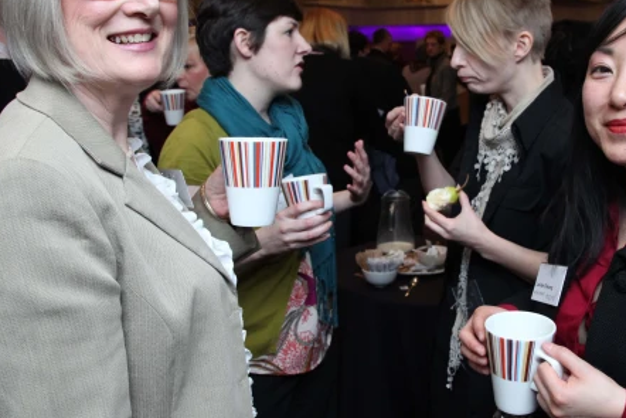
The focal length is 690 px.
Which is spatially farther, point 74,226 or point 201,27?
point 201,27

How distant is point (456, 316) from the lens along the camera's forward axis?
1.91 m

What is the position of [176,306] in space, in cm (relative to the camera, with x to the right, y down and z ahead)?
(-17, 13, 92)

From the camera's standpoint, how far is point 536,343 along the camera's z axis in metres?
1.07

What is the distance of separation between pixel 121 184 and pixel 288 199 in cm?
79

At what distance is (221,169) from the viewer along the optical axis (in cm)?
162

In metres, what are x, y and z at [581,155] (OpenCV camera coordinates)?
(0.54, -0.11, 1.35)

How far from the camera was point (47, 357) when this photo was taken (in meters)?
0.82

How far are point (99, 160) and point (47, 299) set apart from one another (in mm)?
198

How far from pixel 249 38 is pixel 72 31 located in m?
0.99

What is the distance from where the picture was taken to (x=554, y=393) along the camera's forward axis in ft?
3.35

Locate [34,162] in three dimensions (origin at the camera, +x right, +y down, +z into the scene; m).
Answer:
(-0.31, -0.05, 0.83)

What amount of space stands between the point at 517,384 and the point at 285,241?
722 millimetres

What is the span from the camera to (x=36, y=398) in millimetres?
824

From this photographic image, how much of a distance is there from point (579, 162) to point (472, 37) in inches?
23.8

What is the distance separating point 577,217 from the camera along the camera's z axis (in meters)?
1.32

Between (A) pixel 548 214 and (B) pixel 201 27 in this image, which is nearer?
(A) pixel 548 214

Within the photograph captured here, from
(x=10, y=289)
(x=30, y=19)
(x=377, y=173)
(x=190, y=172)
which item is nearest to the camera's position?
(x=10, y=289)

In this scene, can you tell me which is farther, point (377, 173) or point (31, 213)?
point (377, 173)

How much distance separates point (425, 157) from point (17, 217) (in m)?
1.50

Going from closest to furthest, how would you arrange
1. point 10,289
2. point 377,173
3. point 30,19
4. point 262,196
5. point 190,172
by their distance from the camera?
point 10,289 → point 30,19 → point 262,196 → point 190,172 → point 377,173

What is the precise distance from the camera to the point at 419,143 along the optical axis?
200 centimetres

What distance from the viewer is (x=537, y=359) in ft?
3.57
